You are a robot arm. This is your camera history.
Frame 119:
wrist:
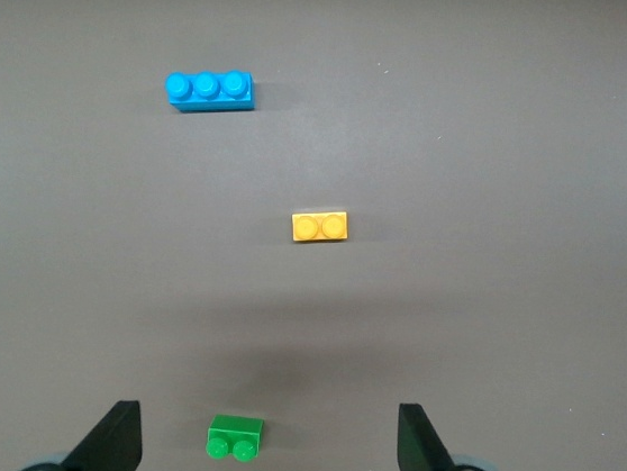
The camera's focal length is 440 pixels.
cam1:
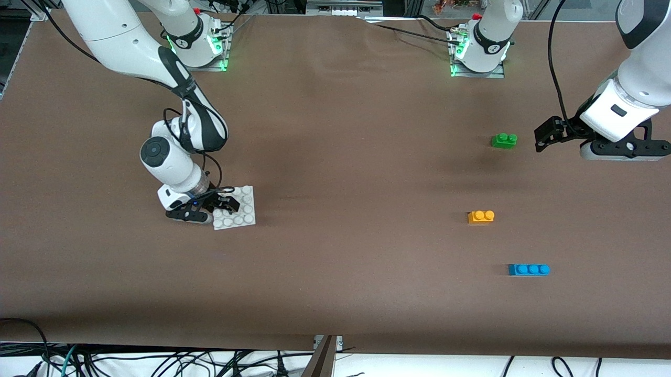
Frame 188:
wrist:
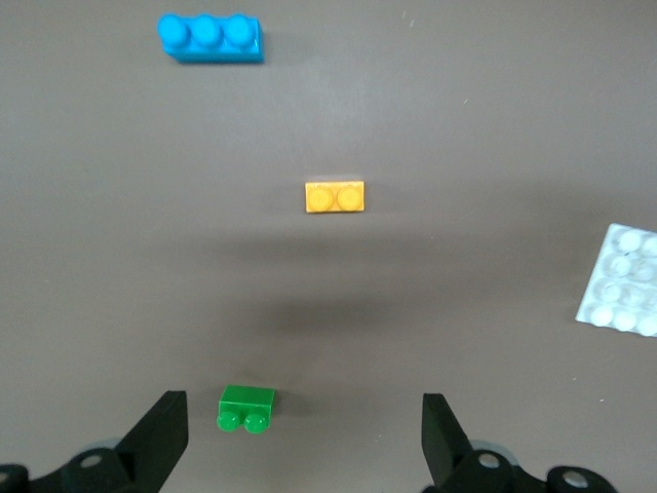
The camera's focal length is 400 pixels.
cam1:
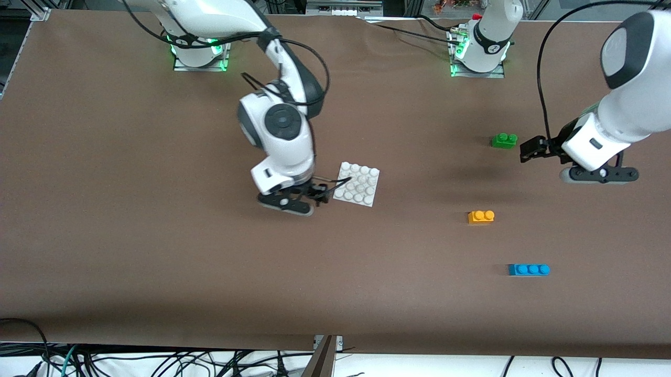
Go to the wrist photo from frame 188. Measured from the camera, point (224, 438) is fifty-three centimetres away.
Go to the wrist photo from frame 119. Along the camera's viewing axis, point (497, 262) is fifty-five centimetres out.
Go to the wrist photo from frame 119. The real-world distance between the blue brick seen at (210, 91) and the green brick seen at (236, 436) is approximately forty-one centimetres.
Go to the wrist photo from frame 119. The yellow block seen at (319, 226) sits fifty centimetres from the camera.
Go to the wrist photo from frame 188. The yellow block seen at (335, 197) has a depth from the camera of forty-three centimetres.
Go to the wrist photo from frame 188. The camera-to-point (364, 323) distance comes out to fifty centimetres.
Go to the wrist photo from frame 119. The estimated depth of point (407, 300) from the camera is fifty-five centimetres.
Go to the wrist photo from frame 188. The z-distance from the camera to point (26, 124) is forty-three centimetres.
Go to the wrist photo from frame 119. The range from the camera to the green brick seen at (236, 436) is fifty-two centimetres.
